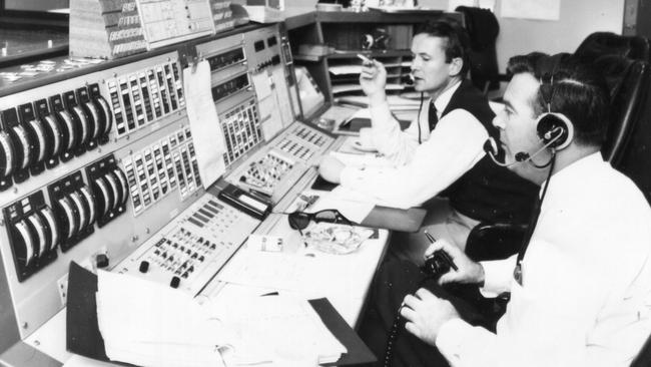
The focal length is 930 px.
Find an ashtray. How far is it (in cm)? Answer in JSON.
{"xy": [336, 238], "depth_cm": 241.7}
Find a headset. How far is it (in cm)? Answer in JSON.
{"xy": [545, 130], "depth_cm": 200.4}
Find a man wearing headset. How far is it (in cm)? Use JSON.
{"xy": [436, 146], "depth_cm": 282.6}
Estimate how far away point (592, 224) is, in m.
1.862
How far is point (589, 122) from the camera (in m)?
1.992
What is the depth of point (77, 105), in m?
2.029
